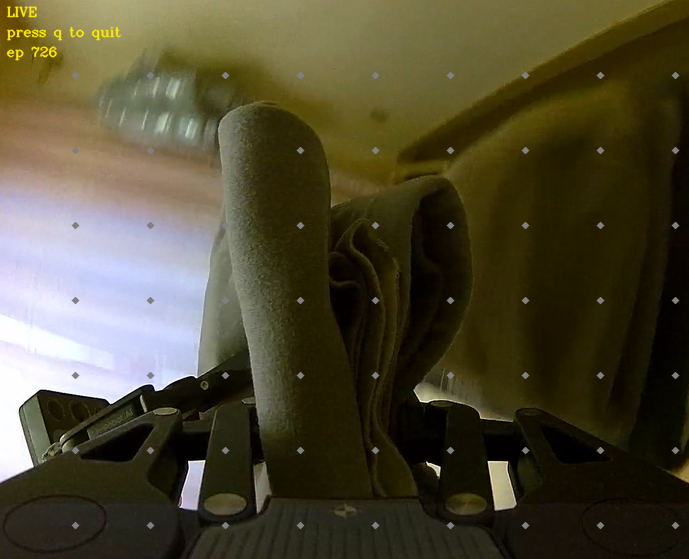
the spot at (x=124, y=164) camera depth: 1.73 meters
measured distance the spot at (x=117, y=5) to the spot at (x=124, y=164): 0.79 meters
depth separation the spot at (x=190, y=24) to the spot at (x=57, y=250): 0.25 meters
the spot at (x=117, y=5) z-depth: 1.18 meters
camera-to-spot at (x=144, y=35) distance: 1.43 meters
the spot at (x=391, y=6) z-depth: 1.12 meters
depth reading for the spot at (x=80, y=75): 1.64 meters
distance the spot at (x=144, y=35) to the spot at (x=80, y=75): 0.56 meters
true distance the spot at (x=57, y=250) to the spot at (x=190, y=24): 1.21 meters
